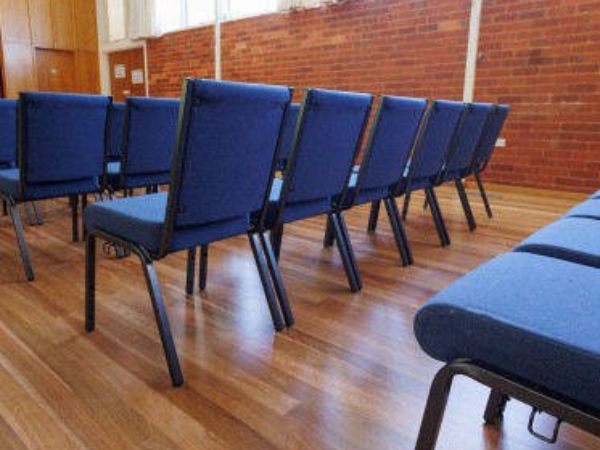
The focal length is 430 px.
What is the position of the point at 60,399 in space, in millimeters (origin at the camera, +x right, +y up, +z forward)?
(-615, -444, 1080)

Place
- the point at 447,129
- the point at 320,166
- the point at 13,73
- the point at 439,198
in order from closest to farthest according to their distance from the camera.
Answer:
the point at 320,166
the point at 447,129
the point at 439,198
the point at 13,73

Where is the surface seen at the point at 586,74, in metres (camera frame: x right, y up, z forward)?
(2.36, 1.25, 3.61)

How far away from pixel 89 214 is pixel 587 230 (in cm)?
144

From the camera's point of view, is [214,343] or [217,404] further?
[214,343]

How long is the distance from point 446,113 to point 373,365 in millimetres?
1368

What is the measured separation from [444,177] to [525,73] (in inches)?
80.2

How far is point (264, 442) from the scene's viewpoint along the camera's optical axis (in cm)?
98

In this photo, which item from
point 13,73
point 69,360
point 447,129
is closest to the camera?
point 69,360

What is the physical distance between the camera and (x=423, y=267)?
2.15 metres

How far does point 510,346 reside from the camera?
0.62 m

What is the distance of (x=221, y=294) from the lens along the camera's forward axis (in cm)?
176

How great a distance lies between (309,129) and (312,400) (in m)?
0.83

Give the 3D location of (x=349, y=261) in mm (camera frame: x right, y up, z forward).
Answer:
(204, -149, 1816)

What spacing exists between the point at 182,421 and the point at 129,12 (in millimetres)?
8225

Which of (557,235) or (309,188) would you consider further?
(309,188)

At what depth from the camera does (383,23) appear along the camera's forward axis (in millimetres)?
4571

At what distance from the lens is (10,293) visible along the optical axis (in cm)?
168

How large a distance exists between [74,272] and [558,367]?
1927mm

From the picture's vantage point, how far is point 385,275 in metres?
2.04

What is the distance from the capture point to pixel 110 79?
843 cm

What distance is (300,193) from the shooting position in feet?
5.06

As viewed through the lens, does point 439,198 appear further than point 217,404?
Yes
